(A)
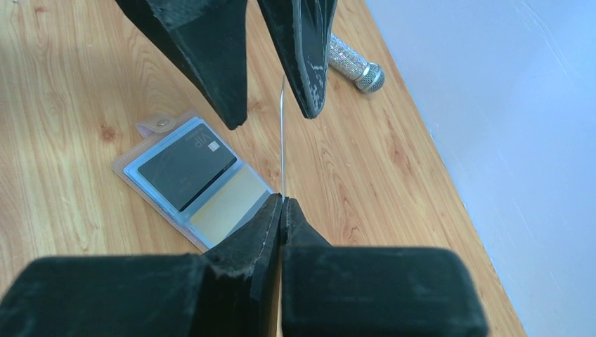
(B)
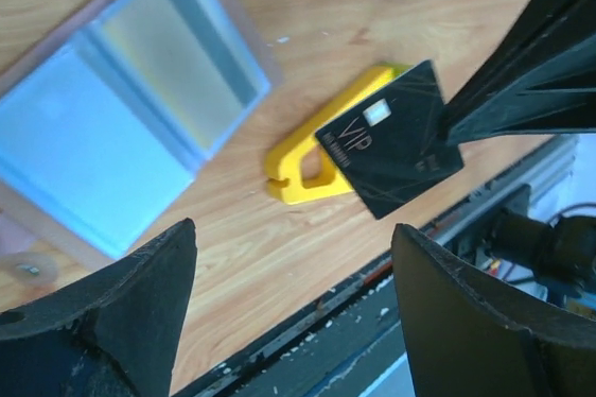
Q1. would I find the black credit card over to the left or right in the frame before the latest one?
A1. Left

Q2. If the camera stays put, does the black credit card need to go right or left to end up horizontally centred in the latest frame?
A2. Left

